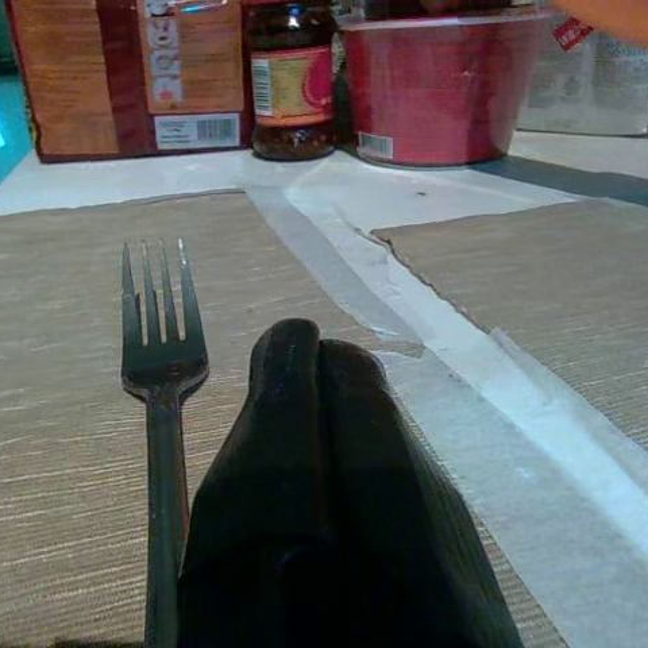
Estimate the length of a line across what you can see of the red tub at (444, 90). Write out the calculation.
Real span ≈ 10.8 cm
Edges: (351, 98), (526, 83)
Apparent span = sqrt((526 - 351)^2 + (98 - 83)^2) = 176 px
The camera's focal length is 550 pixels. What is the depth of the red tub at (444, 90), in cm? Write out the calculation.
Depth = focal length * real span / apparent span = 550 * 10.8 / 176 = 33.8 cm
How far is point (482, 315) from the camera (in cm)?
17.9
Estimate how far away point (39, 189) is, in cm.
36.5
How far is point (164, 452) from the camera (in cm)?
12.8
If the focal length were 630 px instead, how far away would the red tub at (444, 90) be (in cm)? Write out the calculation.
Depth = focal length * real span / apparent span = 630 * 10.8 / 176 = 38.7 cm
